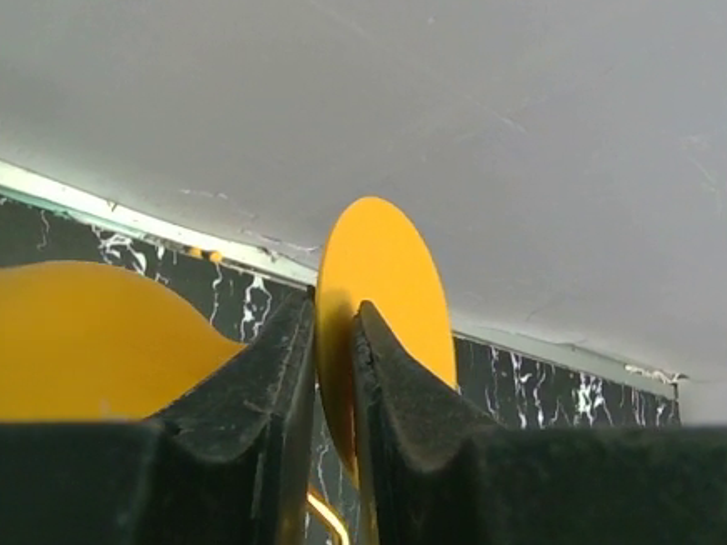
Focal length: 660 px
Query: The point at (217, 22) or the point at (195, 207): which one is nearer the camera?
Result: the point at (217, 22)
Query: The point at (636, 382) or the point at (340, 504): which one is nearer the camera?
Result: the point at (340, 504)
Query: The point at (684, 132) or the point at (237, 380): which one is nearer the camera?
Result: the point at (237, 380)
